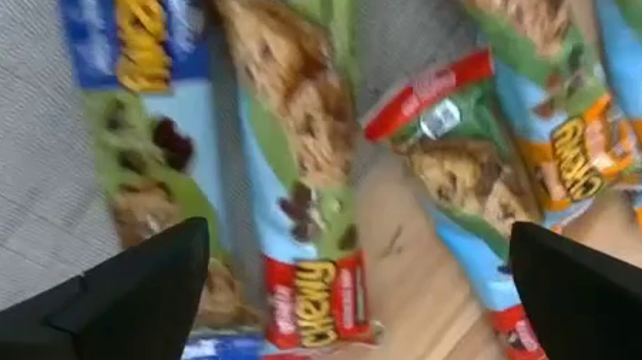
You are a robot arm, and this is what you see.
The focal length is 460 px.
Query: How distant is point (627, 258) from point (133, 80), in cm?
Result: 18.8
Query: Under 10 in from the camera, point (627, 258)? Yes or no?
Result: Yes
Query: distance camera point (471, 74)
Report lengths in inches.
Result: 5.1
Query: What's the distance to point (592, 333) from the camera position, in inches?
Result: 3.1
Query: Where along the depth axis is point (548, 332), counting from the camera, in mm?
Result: 93
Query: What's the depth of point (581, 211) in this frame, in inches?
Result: 5.9
